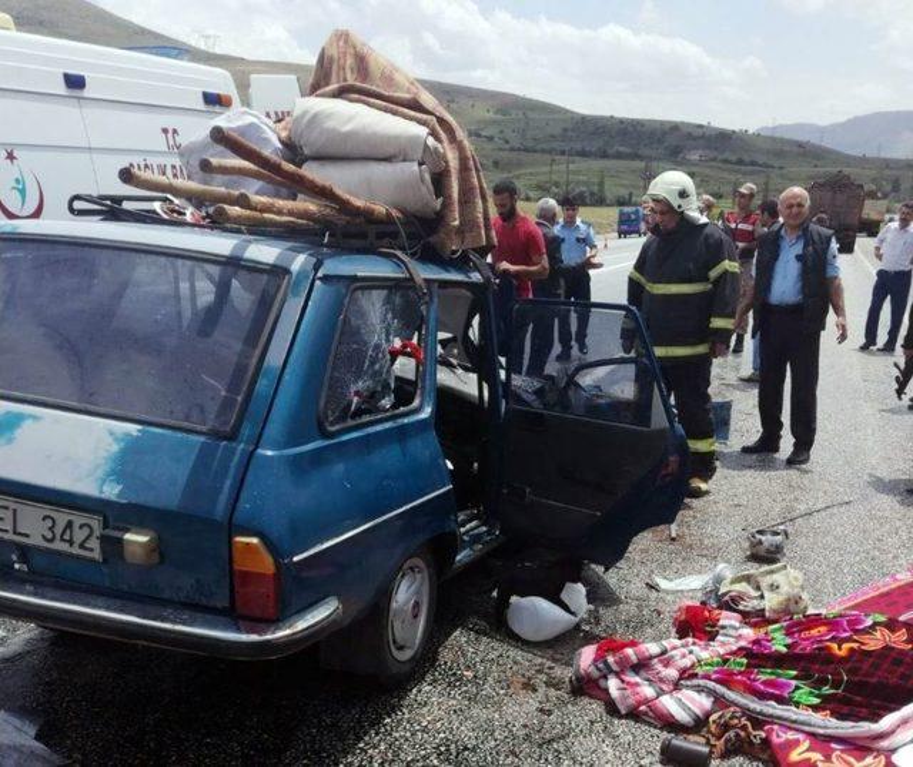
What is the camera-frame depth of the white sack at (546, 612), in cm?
367.8
